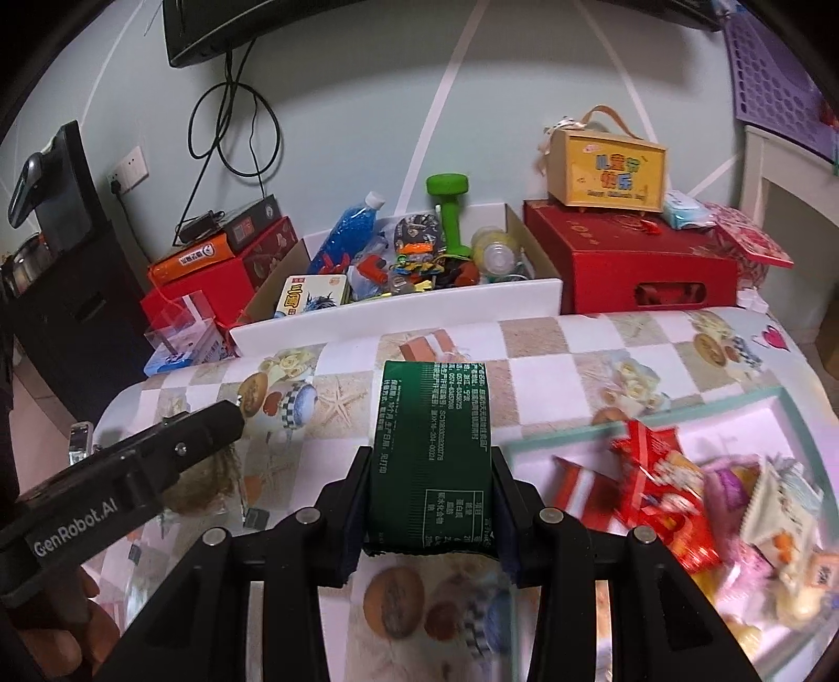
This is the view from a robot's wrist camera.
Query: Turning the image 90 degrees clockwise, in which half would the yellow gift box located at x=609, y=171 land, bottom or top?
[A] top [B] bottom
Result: B
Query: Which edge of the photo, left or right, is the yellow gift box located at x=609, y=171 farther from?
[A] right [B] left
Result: B
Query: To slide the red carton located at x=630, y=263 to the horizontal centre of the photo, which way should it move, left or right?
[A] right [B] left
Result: B
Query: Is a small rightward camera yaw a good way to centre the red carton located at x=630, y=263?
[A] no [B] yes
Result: B
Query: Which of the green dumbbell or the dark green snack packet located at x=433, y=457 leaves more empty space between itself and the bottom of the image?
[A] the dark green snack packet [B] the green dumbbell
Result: B
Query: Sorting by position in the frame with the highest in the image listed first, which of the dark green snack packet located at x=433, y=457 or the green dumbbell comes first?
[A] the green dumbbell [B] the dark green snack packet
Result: A
